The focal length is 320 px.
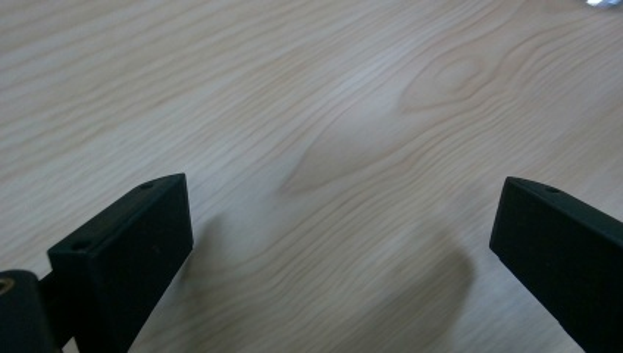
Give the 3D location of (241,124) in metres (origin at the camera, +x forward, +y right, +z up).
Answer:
(0.118, -0.025, 0.019)

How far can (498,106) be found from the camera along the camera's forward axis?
0.13 metres

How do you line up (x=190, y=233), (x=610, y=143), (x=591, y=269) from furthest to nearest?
(x=610, y=143) → (x=190, y=233) → (x=591, y=269)

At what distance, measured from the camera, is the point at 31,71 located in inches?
4.78

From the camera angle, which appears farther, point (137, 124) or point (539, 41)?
point (539, 41)

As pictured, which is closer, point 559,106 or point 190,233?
point 190,233

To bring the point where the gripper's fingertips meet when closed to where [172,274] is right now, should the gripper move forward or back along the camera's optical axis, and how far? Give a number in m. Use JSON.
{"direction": "back", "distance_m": 0.035}

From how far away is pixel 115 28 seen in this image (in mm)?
132

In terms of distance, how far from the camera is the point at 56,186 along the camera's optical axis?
0.10 meters

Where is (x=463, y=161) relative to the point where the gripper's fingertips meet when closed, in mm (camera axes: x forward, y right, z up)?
(5, 46, 12)

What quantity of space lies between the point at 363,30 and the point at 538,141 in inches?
3.31

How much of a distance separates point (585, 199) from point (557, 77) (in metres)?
0.06

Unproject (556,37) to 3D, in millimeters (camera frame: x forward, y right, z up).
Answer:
(143, 112, 63)

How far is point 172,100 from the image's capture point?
120 millimetres

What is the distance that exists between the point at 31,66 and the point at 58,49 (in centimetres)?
1.2

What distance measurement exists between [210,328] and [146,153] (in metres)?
0.06

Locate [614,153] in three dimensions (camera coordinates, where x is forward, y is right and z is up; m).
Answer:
(0.121, 0.117, 0.009)

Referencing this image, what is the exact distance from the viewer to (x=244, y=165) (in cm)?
11.2

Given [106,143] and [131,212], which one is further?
[106,143]

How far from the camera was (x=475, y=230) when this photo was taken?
4.25 inches

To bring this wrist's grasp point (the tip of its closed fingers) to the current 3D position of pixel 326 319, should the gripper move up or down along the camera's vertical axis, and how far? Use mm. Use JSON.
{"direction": "down", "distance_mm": 36}

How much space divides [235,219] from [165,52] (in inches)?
3.05

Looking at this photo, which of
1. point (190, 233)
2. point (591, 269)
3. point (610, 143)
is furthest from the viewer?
point (610, 143)

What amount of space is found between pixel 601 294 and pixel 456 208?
0.05 meters

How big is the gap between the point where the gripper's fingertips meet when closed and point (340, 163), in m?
0.01

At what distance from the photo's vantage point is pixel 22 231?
99mm

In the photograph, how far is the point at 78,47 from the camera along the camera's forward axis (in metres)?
0.13
